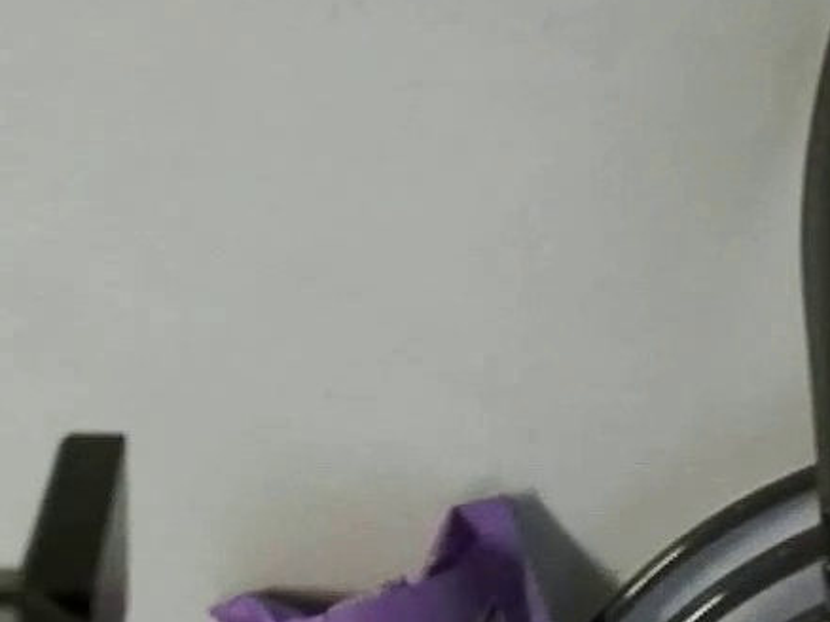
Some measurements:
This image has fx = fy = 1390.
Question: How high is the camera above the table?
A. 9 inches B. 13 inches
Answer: A

